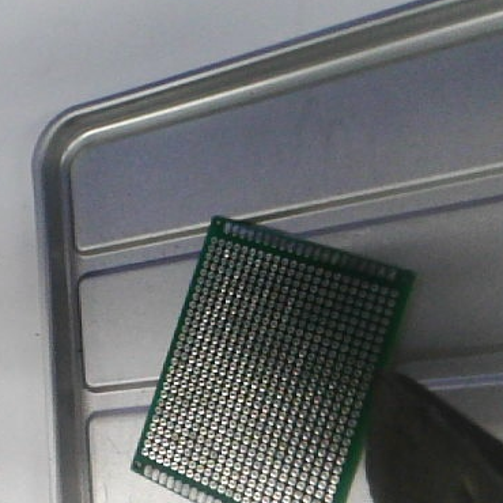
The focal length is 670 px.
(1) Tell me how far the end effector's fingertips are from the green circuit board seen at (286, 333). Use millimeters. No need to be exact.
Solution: 81 millimeters
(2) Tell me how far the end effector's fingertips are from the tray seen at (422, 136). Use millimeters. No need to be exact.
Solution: 116 millimeters
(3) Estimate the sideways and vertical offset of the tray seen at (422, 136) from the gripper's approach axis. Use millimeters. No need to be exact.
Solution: right 68 millimeters / up 35 millimeters
